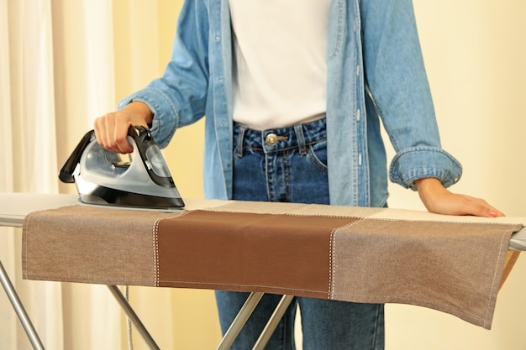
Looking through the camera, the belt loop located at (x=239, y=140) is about 8.4 ft away.
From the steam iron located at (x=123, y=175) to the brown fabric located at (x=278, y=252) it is 1.6 ft.
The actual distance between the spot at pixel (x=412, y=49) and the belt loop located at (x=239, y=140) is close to 1.4 ft.
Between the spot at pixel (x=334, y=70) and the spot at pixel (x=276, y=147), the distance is 0.7 ft.
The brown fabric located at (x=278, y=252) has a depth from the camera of 6.8 ft.
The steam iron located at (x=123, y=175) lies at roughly 7.9 ft from the camera.
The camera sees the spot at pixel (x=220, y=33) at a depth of 8.7 ft.
